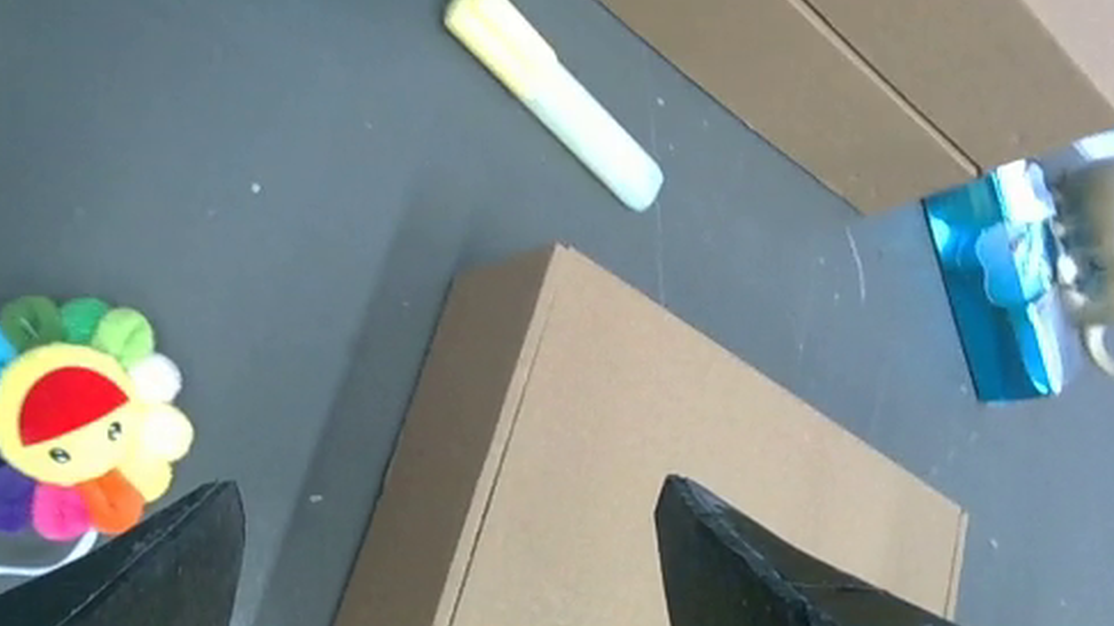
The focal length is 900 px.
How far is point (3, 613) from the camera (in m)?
0.092
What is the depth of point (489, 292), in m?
0.310
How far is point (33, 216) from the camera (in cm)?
26.3
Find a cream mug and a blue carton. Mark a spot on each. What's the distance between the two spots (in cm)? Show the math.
Cream mug: pixel (1108, 200), depth ≈ 50.8 cm
Blue carton: pixel (991, 223), depth ≈ 50.7 cm
Difference in the image plane ≈ 7.0 cm
Depth difference = 50.8 - 50.7 = 0.1 cm
Straight-line distance = sqrt(difference in the image plane^2 + depth difference^2) = sqrt(7.0^2 + 0.1^2) = 7.0 cm
